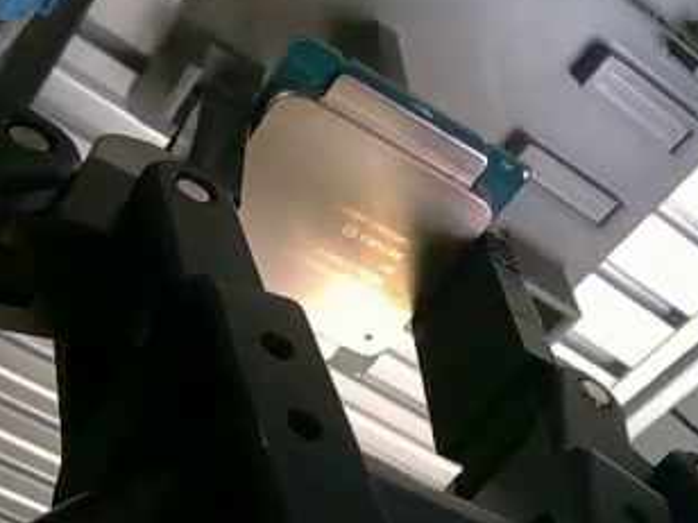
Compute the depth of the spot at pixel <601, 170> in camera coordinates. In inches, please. 15 in
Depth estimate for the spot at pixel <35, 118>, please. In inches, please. 4 in
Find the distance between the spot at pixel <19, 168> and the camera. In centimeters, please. 10 cm
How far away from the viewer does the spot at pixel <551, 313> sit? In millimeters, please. 388 mm
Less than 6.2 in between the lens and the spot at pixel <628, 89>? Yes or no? no
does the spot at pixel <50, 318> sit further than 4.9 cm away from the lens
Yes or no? yes
